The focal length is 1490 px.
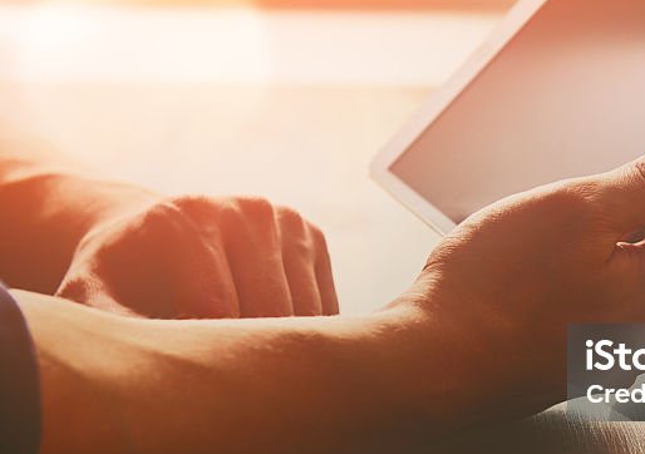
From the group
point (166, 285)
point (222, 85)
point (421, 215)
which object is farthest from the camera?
point (222, 85)

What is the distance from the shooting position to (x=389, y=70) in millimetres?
1808

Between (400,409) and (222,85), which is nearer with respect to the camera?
(400,409)

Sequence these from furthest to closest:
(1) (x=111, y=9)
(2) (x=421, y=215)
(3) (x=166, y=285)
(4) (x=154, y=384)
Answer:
(1) (x=111, y=9)
(2) (x=421, y=215)
(3) (x=166, y=285)
(4) (x=154, y=384)

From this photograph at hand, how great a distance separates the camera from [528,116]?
98 centimetres

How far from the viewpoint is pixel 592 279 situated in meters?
0.75

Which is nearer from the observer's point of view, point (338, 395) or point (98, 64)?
point (338, 395)

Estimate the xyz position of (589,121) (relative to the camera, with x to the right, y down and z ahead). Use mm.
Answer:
(168, -67, 928)

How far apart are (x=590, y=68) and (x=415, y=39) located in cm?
101

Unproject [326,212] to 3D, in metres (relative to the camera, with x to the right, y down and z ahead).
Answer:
(0.00, -0.01, 1.23)

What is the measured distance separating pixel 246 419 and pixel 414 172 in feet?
1.16

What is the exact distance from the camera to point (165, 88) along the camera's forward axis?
171 cm

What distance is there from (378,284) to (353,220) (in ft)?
0.55

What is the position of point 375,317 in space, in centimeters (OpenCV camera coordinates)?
(3, 5, 76)

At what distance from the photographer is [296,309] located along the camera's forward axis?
847 mm

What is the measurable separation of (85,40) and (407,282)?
3.32ft

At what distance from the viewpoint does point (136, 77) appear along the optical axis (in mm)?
1762

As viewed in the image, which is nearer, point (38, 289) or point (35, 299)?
point (35, 299)

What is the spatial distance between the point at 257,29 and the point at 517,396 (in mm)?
1313

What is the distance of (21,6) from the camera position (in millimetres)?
2113

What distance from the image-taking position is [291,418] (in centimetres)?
71

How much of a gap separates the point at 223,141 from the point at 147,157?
0.10 meters

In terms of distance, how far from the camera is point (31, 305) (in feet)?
2.21
